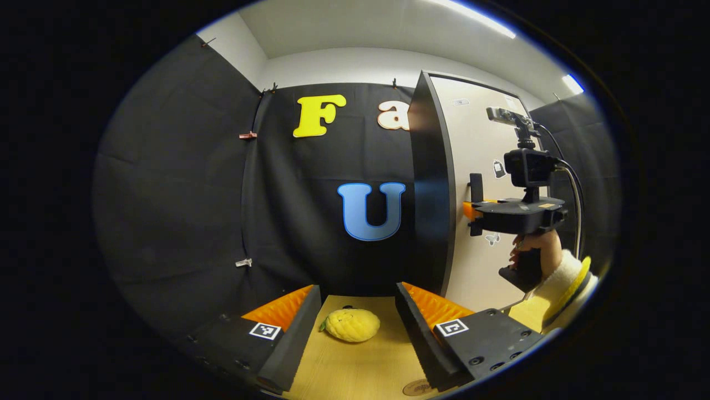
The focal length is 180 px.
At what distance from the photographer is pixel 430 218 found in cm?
48.4

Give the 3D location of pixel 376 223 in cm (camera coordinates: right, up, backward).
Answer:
(11.4, -11.6, -83.2)

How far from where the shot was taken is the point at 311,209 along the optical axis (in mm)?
835

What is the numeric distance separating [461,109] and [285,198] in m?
0.83

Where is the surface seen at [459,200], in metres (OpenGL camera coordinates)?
(0.236, 0.003, -0.344)

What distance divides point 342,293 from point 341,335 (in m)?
0.41

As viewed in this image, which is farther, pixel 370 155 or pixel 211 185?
pixel 370 155

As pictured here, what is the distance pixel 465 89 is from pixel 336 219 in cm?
79.0

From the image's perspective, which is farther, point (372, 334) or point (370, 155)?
point (370, 155)

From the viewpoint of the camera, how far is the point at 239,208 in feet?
2.54

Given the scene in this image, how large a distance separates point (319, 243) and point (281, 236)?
0.663 ft

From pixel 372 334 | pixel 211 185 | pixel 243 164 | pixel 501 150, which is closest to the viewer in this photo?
pixel 501 150

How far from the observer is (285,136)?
2.789 feet

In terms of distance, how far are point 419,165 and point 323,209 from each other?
19.11 inches

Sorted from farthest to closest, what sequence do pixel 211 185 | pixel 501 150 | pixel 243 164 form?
pixel 243 164, pixel 211 185, pixel 501 150

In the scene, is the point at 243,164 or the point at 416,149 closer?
the point at 416,149

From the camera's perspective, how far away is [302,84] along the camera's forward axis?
34.86 inches

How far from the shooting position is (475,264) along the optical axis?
0.33 metres

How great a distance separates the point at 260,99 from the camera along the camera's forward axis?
85.0 centimetres

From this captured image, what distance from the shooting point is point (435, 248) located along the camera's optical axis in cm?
43.2

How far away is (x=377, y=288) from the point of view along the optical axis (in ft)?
2.67

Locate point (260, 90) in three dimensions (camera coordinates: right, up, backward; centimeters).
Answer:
(-63.7, 87.4, -87.9)

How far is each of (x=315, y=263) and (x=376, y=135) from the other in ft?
2.65
